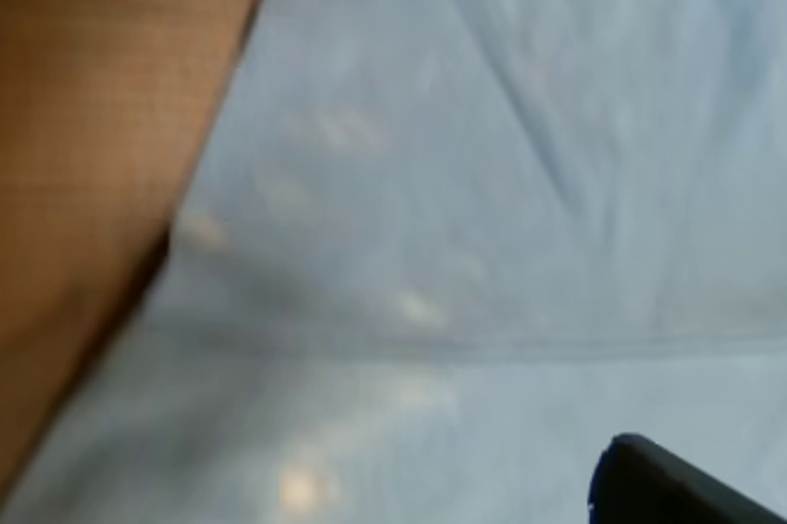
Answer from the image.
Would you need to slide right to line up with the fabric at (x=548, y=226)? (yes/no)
Yes.
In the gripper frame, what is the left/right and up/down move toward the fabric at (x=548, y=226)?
Right: 0.070 m and down: 0.023 m.
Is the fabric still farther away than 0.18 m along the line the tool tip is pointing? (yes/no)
No.
